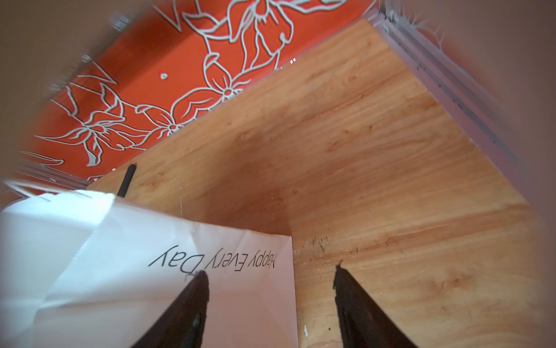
By how much does the camera's distance to point (144, 123) exceed its distance to point (345, 312)? (in metres) A rough figure will do. Number only. -> 0.57
distance camera point (388, 133)
(in metres) A rough figure will do. Number only. -> 0.32
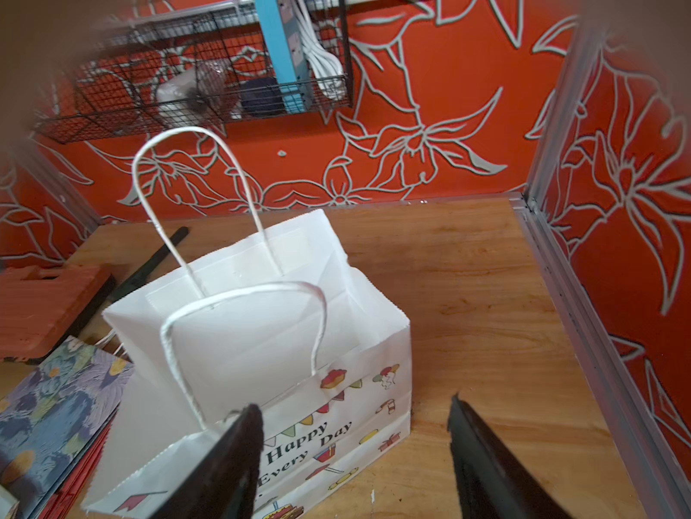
distance camera point (302, 64)
(in metres) A rough figure will do. Number only. -> 0.44
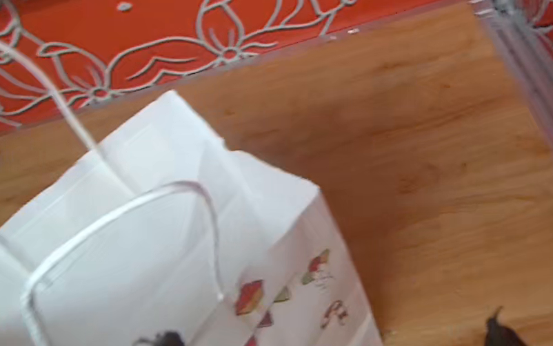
distance camera point (250, 32)
(in metres) A rough figure will do. Number only. -> 0.75
